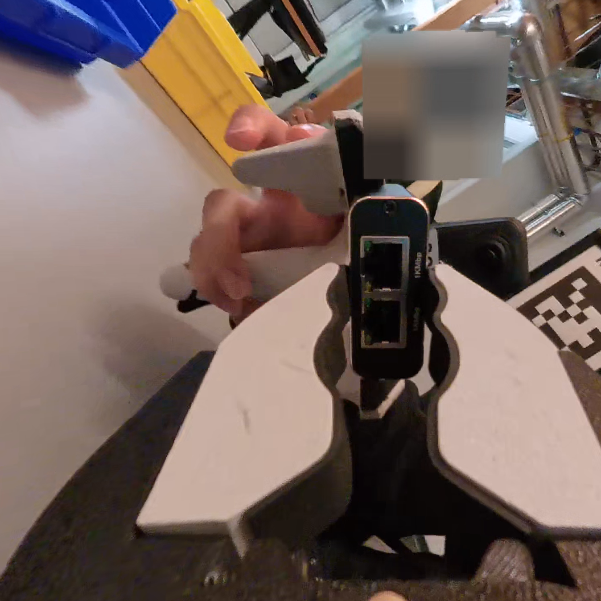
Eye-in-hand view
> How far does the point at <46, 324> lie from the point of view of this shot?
Roughly 23.8 centimeters.
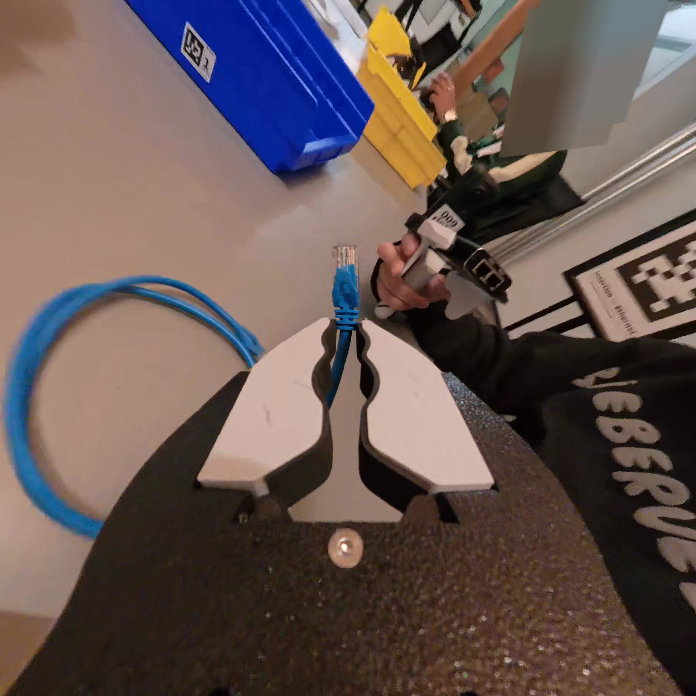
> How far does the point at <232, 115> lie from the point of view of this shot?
Roughly 35.0 centimeters.
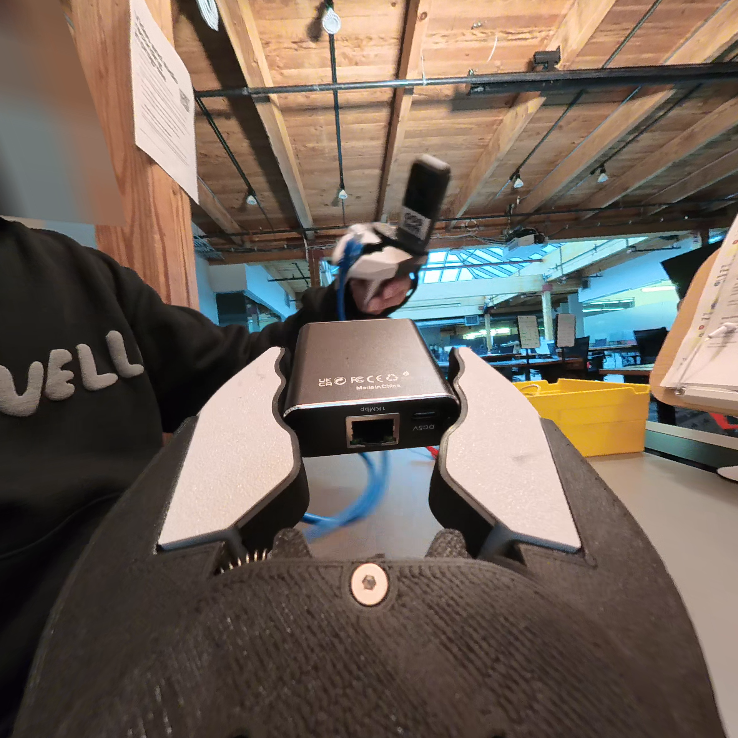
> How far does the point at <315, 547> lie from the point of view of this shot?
Roughly 29.0 centimeters.
